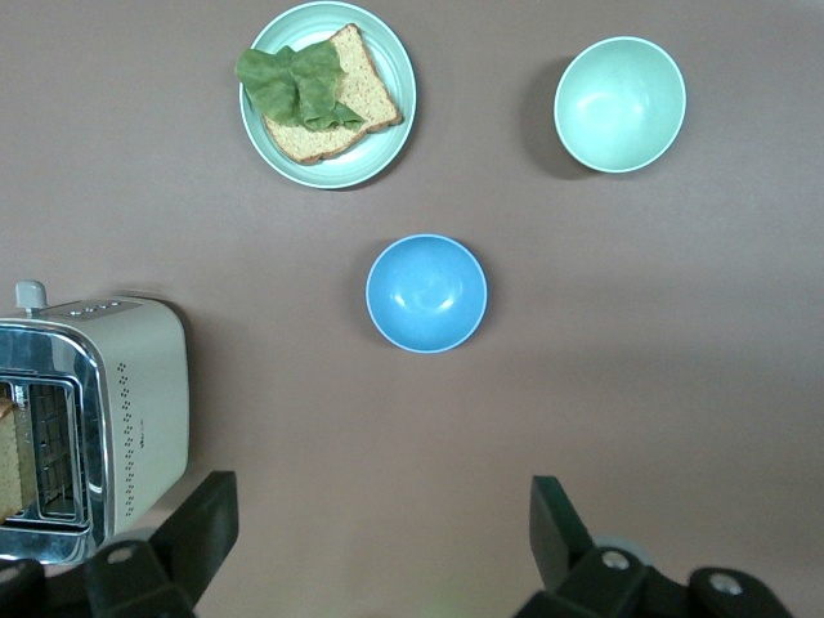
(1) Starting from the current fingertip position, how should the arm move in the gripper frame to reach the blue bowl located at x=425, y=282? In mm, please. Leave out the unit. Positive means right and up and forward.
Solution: 21, 62, 444
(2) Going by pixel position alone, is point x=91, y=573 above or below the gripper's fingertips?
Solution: below
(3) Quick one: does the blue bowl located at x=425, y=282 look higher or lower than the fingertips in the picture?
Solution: higher
